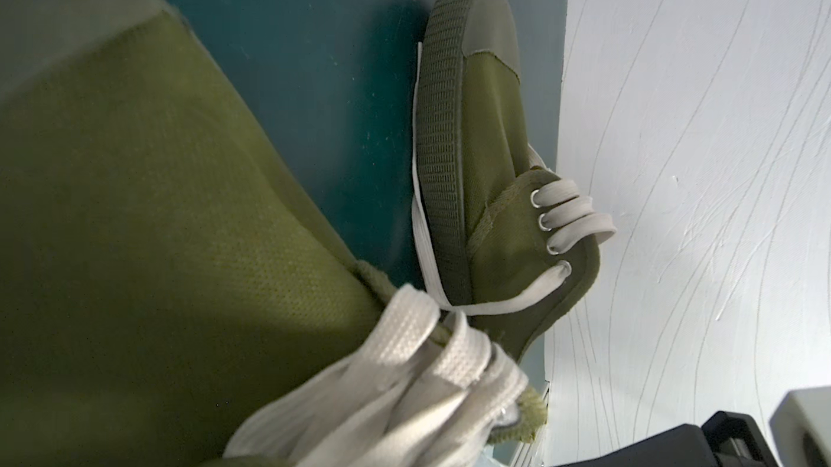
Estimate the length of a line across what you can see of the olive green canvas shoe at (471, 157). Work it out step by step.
Physical size ≈ 15.0 cm
Edge pixels: (419, 47), (552, 324)
Size in the image = √((552 − 419)² + (324 − 47)²) = 307 px
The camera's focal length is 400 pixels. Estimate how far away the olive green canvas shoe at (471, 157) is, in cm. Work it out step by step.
Depth = focal length × physical size ÷ size in the image = 400 × 15.0 ÷ 307 = 19.5 cm
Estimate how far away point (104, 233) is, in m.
0.072
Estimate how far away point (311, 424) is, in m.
0.083
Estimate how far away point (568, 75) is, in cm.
57.2
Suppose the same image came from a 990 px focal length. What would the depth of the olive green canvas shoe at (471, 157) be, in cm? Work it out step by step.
Depth = focal length × physical size ÷ size in the image = 990 × 15.0 ÷ 307 = 48.4 cm
